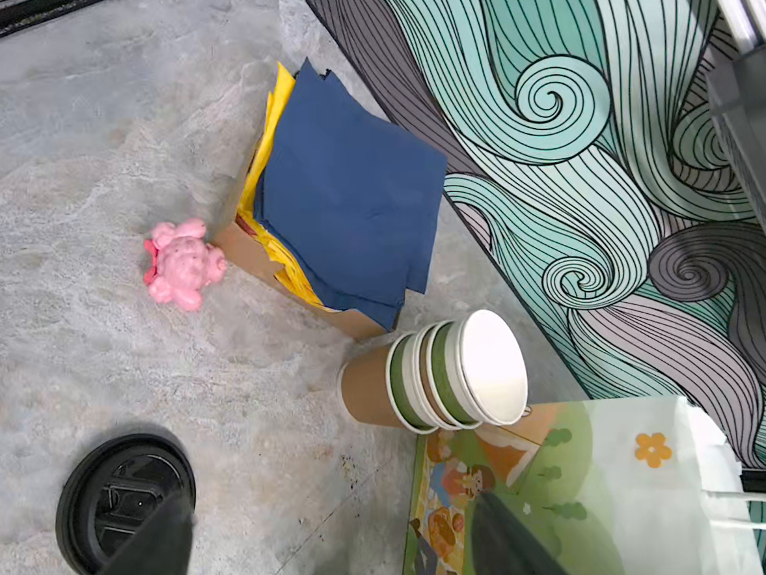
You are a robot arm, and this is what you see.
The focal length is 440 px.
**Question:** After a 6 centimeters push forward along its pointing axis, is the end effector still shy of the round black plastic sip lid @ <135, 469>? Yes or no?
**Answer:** yes

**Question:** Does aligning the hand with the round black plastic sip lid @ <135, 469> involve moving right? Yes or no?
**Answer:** no

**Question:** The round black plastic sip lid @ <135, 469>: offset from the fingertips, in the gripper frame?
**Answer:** left: 13.4 centimeters, down: 17.1 centimeters, forward: 15.2 centimeters

